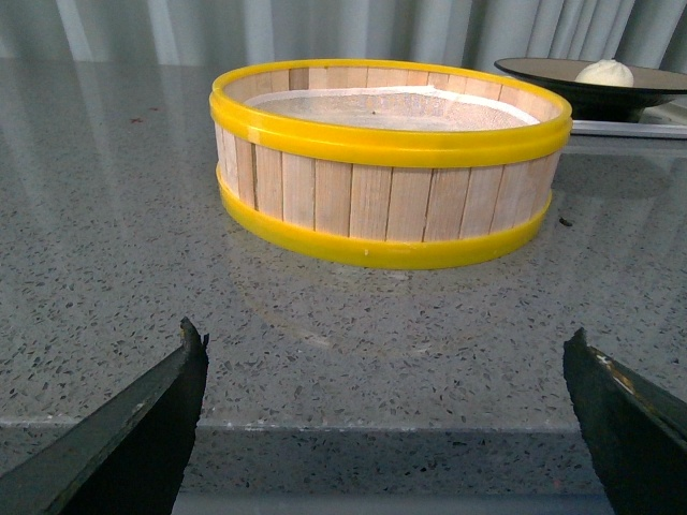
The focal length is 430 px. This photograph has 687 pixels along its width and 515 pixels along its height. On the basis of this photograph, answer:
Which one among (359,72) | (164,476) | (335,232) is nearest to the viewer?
(164,476)

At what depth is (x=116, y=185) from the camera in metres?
0.288

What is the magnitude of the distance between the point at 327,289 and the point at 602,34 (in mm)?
738

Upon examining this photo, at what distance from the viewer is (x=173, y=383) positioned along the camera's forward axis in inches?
3.17

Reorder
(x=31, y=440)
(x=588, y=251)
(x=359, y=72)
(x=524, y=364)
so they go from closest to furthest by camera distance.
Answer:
(x=31, y=440)
(x=524, y=364)
(x=588, y=251)
(x=359, y=72)

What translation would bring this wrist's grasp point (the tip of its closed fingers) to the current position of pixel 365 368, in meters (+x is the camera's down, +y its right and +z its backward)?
(0.017, -0.001, -0.056)

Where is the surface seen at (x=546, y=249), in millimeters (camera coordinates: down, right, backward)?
(-8, 114, -238)

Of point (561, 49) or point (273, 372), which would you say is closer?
point (273, 372)

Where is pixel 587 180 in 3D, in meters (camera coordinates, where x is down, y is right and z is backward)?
(-0.065, 0.193, -0.336)

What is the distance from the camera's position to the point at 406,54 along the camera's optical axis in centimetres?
73.0

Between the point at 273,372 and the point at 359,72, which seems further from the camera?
the point at 359,72

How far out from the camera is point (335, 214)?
203mm

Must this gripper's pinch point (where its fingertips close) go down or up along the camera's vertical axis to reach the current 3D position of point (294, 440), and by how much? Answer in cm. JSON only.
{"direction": "down", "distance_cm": 3.5}

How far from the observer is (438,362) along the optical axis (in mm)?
161

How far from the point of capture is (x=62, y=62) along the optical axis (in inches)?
28.03

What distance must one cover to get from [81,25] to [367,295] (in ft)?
2.459

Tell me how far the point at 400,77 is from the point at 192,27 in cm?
49.2

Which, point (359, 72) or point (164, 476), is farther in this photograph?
point (359, 72)

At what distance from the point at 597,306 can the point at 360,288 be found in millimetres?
109

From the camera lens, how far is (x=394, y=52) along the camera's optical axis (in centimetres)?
72.1

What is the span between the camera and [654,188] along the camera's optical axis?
328 mm

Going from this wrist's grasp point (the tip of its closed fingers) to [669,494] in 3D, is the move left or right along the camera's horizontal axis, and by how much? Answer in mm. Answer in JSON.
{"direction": "right", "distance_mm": 46}

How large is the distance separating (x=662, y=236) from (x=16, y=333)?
1.108 ft

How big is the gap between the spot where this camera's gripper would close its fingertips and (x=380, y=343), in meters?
0.068

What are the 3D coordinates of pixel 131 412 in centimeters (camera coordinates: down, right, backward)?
(2.5, -3.6, -7.2)

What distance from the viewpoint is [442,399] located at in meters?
0.147

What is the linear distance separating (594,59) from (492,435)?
767mm
